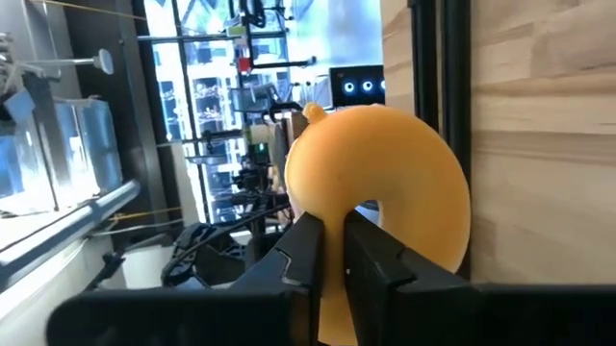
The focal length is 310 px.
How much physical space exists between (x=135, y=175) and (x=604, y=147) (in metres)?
4.514

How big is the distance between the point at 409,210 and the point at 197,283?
338 millimetres

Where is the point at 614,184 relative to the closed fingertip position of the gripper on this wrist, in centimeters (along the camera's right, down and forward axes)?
(19.6, -0.9, 9.9)

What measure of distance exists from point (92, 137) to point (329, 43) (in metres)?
2.811

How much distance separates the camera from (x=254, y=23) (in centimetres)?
383.5

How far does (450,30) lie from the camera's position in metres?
0.316

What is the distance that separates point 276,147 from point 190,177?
2860 millimetres

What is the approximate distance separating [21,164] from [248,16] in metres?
2.570

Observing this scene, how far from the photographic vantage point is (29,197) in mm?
2725

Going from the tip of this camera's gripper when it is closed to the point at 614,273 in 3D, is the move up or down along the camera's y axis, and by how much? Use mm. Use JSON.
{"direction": "down", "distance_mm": 53}

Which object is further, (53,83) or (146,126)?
(146,126)

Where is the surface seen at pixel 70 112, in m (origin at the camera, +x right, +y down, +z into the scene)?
(-2.472, -0.605, 3.245)

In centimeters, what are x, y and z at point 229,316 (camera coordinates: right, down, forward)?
(-0.8, 1.6, 3.4)

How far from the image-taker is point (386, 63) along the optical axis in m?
0.476

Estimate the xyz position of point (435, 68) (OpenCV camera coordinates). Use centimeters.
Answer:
(14.7, -11.6, 35.5)

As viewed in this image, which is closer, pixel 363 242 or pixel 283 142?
pixel 363 242

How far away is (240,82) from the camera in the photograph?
3.926 m

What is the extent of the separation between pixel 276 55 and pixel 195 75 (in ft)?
3.537

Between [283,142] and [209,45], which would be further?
[209,45]

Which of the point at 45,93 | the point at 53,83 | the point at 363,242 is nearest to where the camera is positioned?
the point at 363,242

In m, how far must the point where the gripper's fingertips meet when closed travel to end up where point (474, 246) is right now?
0.301

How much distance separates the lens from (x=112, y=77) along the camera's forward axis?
3.794 m

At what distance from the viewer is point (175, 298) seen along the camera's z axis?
0.033 metres

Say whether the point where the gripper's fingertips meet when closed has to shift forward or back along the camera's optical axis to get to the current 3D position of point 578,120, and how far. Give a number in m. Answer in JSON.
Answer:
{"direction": "forward", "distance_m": 0.114}

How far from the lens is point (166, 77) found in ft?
13.091

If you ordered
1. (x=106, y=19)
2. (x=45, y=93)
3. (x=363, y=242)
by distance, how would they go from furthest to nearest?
(x=106, y=19) > (x=45, y=93) > (x=363, y=242)

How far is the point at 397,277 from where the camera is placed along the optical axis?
2.41 inches
